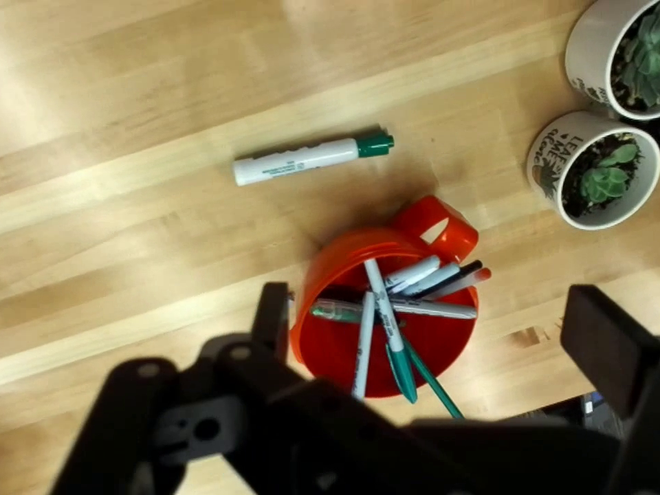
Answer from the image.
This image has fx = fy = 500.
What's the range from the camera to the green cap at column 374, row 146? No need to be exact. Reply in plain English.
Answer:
The green cap at column 374, row 146 sits about 0.37 metres away.
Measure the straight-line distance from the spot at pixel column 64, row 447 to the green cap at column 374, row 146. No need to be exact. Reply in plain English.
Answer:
They're about 0.41 metres apart.
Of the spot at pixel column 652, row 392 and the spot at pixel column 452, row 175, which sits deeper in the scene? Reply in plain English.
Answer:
I'd go with the spot at pixel column 452, row 175.
